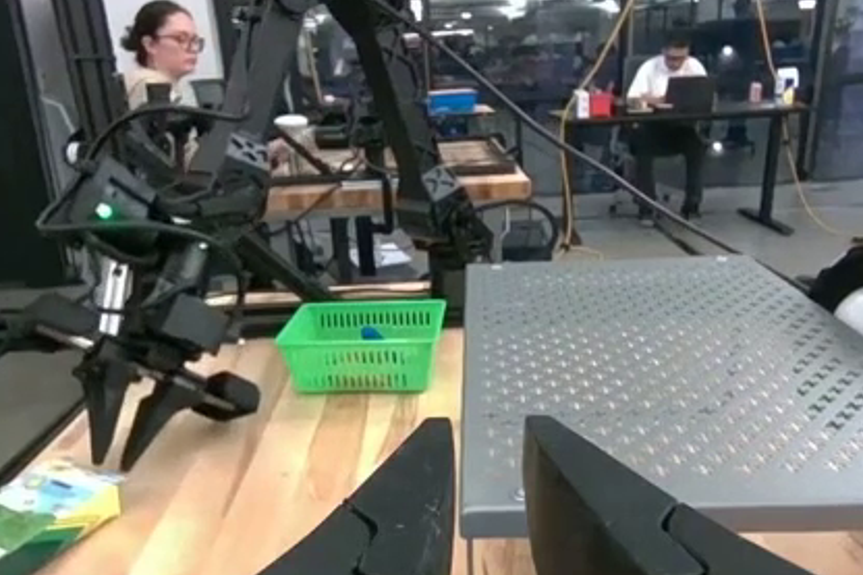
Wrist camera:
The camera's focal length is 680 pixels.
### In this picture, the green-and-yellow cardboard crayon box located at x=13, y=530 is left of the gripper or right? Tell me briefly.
From what I can see, left.

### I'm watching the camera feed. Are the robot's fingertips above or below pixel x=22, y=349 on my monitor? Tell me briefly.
In the frame, the robot's fingertips are below pixel x=22, y=349.

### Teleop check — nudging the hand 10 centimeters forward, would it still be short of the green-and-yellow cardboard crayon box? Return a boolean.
True

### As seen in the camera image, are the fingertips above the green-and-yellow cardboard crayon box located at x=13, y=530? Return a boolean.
True.

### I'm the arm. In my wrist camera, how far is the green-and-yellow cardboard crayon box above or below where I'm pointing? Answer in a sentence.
Jog 20 centimeters down.

